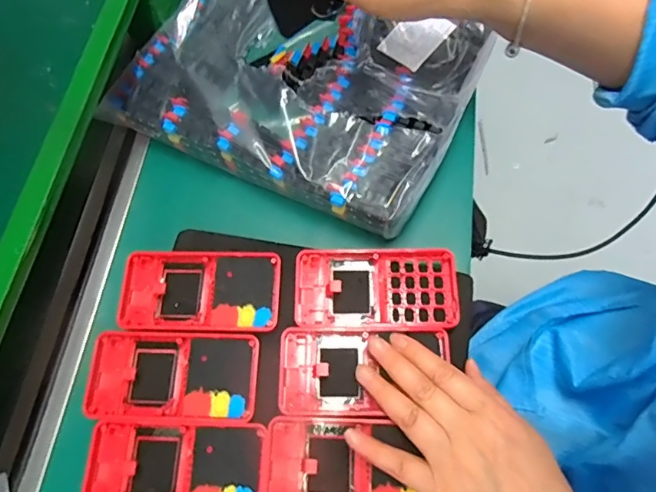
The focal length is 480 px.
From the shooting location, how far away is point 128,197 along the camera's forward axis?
448 millimetres

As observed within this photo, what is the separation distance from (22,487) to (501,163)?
1261 millimetres

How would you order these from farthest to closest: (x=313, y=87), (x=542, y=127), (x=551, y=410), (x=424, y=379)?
(x=542, y=127) > (x=313, y=87) > (x=551, y=410) > (x=424, y=379)

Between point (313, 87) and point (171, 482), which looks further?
point (313, 87)

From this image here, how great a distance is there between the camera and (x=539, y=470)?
300 mm

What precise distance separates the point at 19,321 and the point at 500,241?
1.201m

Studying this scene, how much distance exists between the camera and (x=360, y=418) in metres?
0.333

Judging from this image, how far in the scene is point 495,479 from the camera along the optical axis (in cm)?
29.0

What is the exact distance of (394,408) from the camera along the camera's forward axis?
0.324 meters

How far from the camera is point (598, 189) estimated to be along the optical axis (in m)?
1.290

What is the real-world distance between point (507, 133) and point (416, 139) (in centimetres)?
102.2

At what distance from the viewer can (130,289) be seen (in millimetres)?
381

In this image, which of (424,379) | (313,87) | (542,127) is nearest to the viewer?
(424,379)

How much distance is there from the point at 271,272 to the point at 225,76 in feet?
0.556

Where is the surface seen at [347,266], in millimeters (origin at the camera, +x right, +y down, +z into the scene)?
(16, 16, 384)

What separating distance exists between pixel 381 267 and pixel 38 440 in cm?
30.0

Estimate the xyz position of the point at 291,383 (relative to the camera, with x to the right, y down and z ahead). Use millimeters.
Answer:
(-26, 99, 348)

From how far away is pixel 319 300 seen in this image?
0.374 meters

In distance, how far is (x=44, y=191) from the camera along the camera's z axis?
0.317 meters

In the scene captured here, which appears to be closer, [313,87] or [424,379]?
[424,379]

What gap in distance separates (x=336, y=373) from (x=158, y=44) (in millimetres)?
326

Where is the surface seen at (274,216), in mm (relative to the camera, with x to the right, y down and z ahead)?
(-47, -26, 425)
